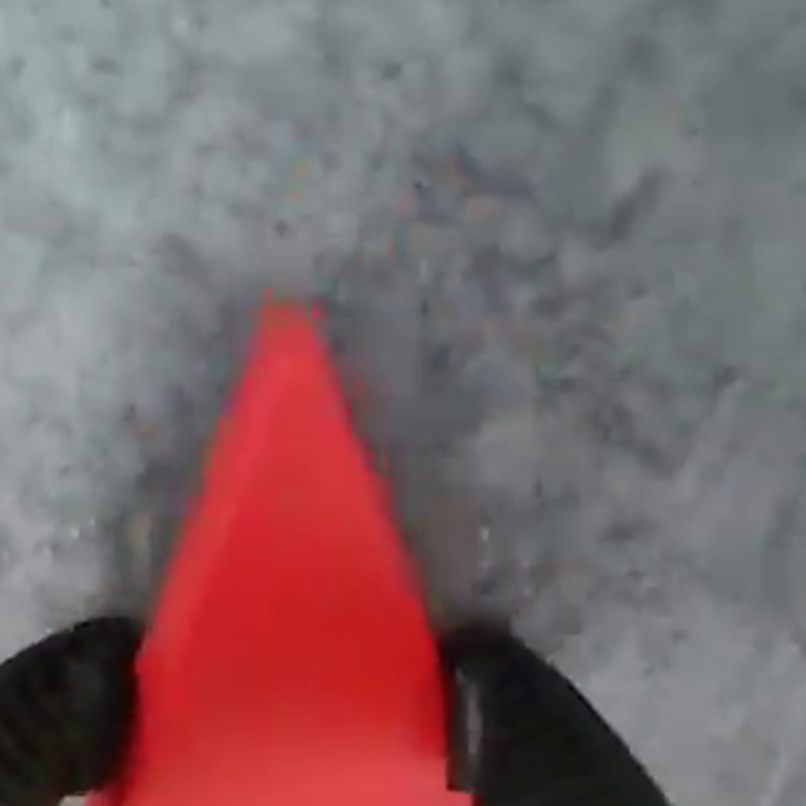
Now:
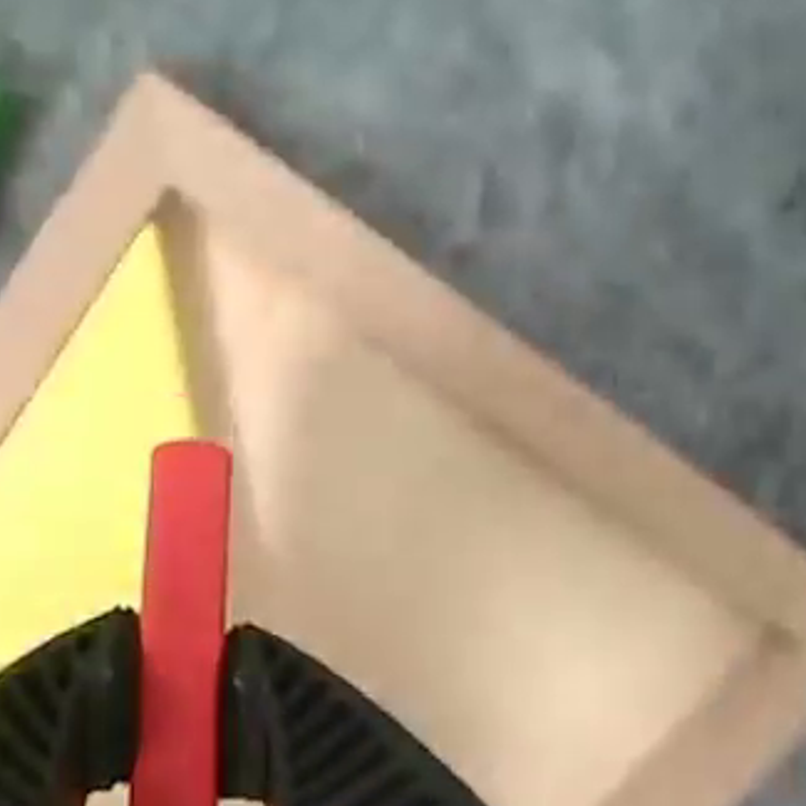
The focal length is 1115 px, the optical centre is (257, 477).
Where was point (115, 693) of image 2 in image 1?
on the gripper
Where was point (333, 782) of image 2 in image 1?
on the gripper
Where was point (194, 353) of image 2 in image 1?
out of view
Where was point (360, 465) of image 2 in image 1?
out of view
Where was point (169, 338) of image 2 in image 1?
out of view
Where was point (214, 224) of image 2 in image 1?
out of view
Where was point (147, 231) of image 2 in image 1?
out of view
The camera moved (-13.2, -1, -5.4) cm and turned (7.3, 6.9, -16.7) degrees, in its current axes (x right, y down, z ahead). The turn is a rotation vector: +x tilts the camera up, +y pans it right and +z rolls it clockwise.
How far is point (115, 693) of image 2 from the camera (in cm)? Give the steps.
Match in image 1: it moves with the camera, so can't triangulate
Depth ≈ 11.4 cm
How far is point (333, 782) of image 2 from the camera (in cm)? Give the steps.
Match in image 1: it moves with the camera, so can't triangulate
Depth ≈ 10.2 cm
